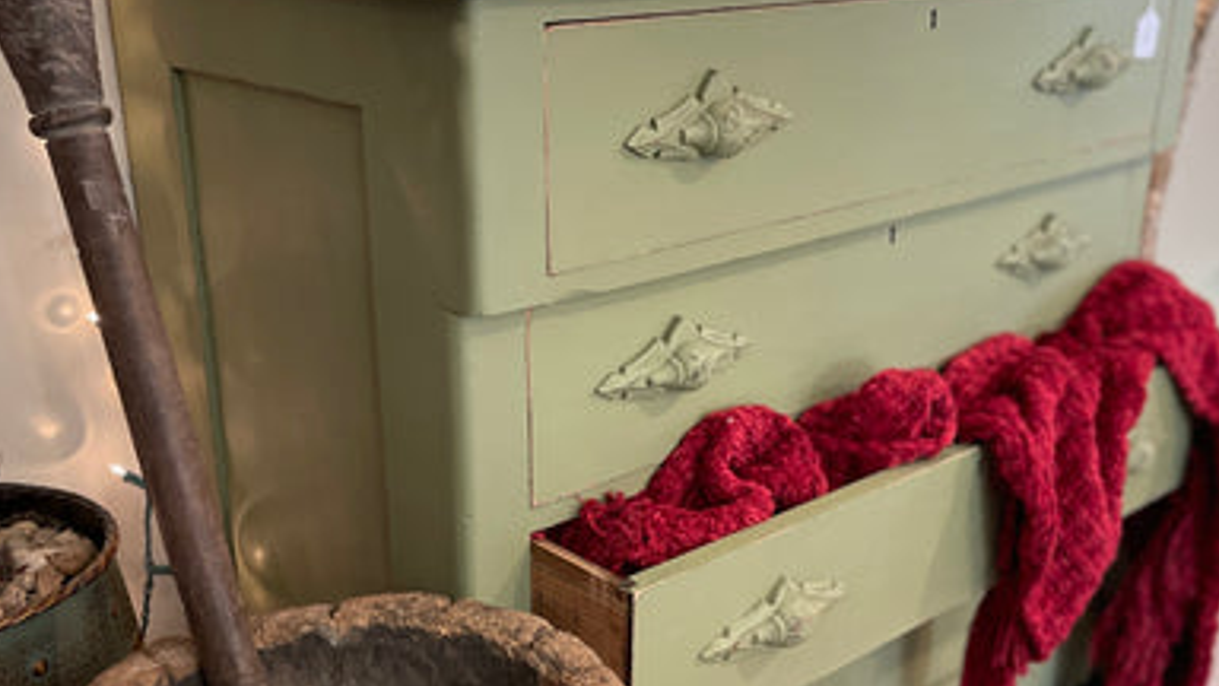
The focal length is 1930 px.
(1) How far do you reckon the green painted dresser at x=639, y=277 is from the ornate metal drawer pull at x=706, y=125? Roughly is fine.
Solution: 14 cm
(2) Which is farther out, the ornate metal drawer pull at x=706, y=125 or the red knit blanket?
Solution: The red knit blanket
